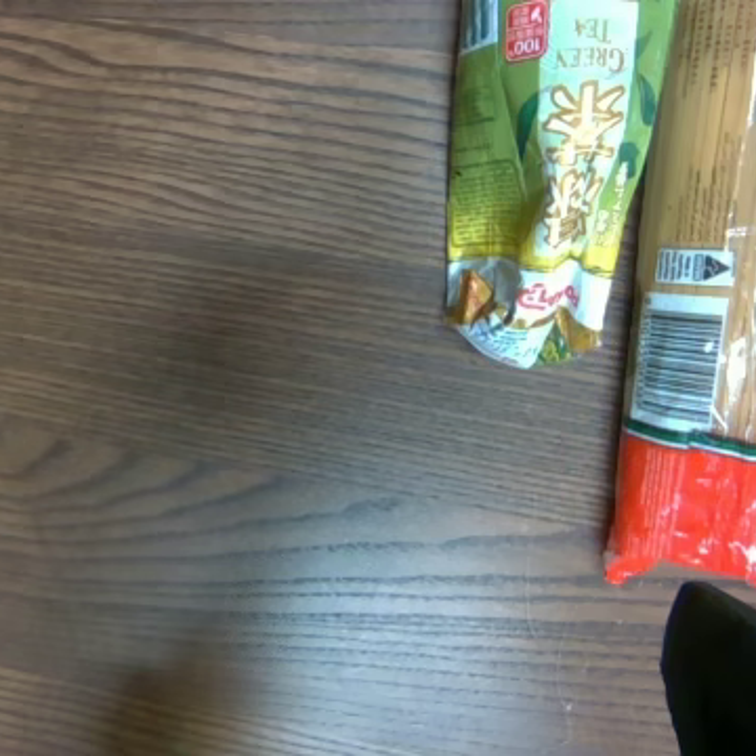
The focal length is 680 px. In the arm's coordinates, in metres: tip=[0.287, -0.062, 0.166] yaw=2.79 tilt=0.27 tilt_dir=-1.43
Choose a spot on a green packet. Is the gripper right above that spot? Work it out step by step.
Green packet: pixel (559, 70)
Spot straight below the gripper: (351, 370)
Offset right in the image ≈ 0.057 m
Offset up in the image ≈ 0.098 m
Image right, in the arm's axes = (cos(yaw), sin(yaw)) = (cos(2.79), sin(2.79)) = (-0.939, 0.344)
Image up, in the arm's axes = (-sin(yaw), cos(yaw)) = (-0.344, -0.939)
Move = offset right × image right + offset up × image up = 0.057 × (-0.939, 0.344) + 0.098 × (-0.344, -0.939) = (-0.087, -0.072) m
Target = tip + move = (0.287, -0.062) + (-0.087, -0.072) = (0.200, -0.134) m
Length of the move = √((-0.087)² + (-0.072)²) = 0.113 m
Lined up (within 0.02 m)? 0.113 ≥ 0.02, so no
